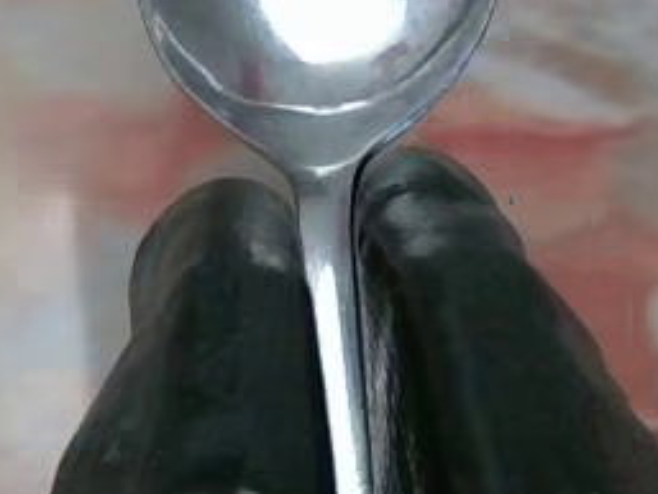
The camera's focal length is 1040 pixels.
<question>Compare the depth of pixel x=144, y=198 and pixel x=203, y=21; which is closer to the camera?</question>
<answer>pixel x=203, y=21</answer>
<question>Checking: how far is pixel x=311, y=154 from my camera right now?</question>
<answer>around 4.4 inches</answer>
<question>What's the camera's distance to pixel x=14, y=295?</question>
<answer>around 5.8 inches</answer>
<question>Tell me the distance from the viewpoint to pixel x=90, y=147.</question>
<answer>around 6.6 inches</answer>
